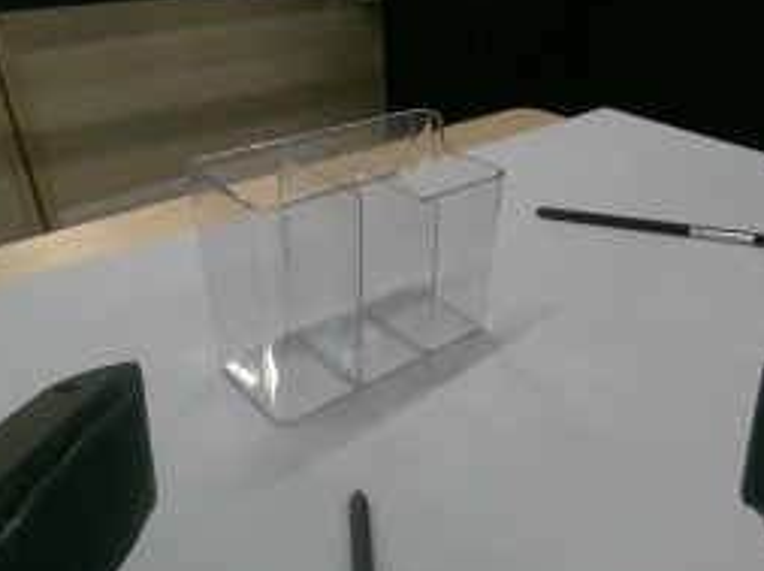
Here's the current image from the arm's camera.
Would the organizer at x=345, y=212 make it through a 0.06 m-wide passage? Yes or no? No
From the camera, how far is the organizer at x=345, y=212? 0.243 m
